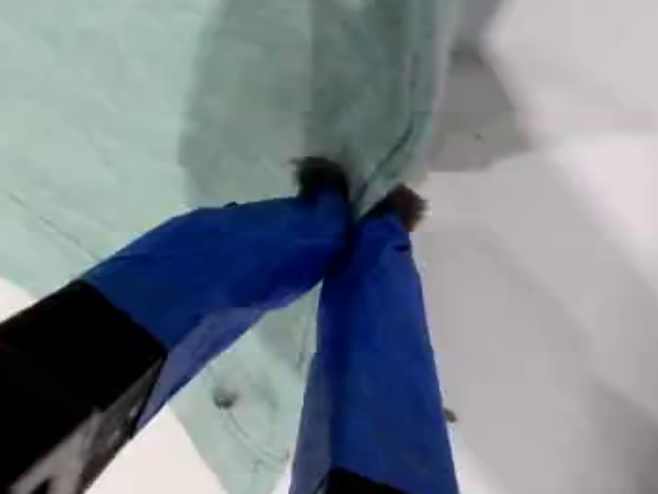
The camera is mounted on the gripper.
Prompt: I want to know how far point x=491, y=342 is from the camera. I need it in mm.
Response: 218 mm.

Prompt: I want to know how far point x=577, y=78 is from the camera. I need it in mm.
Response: 184 mm.

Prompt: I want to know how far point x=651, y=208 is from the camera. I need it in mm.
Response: 187 mm.

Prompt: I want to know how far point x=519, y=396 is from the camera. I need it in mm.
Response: 220 mm.

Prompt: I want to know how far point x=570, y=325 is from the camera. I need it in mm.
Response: 206 mm.

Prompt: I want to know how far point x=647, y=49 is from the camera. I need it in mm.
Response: 175 mm.

